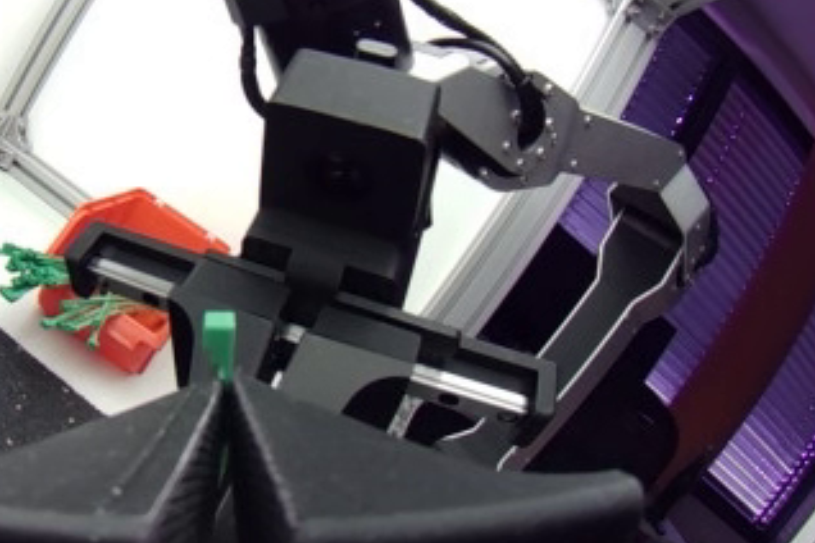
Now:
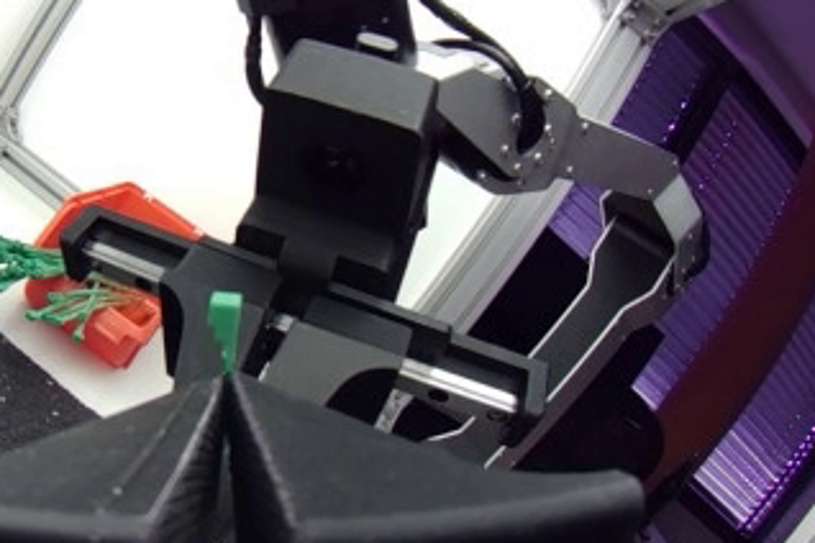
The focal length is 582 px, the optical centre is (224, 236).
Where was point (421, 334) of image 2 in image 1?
[430, 339]
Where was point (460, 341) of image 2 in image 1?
[469, 345]
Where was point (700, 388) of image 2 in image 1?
[711, 385]
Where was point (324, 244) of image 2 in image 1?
[330, 254]
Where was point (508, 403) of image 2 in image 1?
[519, 404]
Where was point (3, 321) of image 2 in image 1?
[18, 329]
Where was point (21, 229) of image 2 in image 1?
[34, 237]
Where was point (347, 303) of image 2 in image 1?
[355, 312]
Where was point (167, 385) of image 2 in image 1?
[172, 388]
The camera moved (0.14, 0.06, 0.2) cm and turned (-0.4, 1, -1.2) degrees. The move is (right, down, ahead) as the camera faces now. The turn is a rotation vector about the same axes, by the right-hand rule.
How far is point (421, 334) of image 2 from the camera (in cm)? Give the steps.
In image 1: (430, 339)
Lens distortion: too large to triangulate
Estimated depth ~ 16.1 cm
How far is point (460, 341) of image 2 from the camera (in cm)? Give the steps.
In image 1: (469, 345)
Lens distortion: too large to triangulate
Estimated depth ~ 16.5 cm
